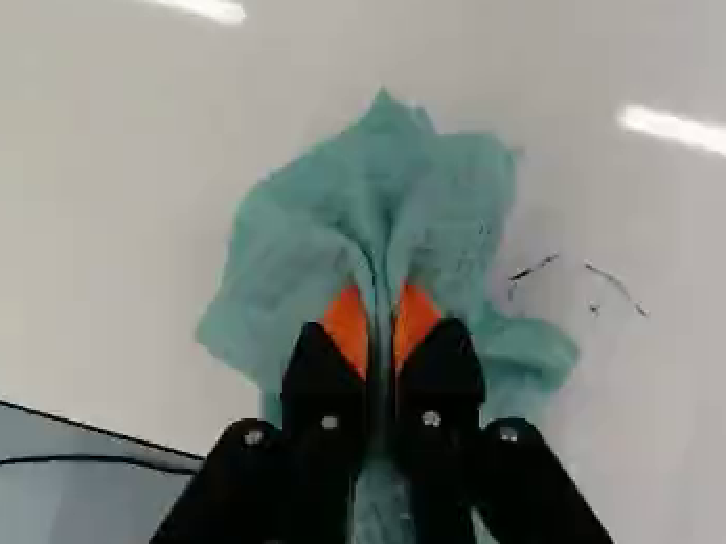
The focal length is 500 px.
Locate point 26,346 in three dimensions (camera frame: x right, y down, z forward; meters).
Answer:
(-0.167, 0.036, 0.256)

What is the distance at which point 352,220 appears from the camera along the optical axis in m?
0.184

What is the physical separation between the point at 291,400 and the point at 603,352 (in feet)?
0.581

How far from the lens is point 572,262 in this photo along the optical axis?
0.810 feet

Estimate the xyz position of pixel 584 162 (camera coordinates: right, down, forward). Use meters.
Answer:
(0.113, -0.056, 0.247)

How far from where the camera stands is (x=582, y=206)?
24.7 cm

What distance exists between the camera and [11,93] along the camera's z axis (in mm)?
258

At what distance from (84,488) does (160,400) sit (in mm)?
971

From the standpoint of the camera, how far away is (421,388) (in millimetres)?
134

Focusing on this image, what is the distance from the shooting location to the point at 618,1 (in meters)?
0.247

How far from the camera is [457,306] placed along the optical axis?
183 millimetres

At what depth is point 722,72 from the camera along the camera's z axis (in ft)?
0.803

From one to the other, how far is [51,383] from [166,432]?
0.062 metres

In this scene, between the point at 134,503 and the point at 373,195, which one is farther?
the point at 134,503

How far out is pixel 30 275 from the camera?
0.841ft

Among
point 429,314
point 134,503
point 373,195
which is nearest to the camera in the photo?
point 429,314

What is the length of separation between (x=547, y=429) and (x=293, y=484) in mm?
169

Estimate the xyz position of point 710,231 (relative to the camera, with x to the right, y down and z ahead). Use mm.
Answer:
(174, -21, 244)

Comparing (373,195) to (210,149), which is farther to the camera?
(210,149)

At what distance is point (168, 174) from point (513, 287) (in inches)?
7.24

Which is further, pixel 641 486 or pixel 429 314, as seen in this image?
pixel 641 486

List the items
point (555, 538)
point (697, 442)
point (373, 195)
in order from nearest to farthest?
1. point (555, 538)
2. point (373, 195)
3. point (697, 442)

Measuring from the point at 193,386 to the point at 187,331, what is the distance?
0.026m
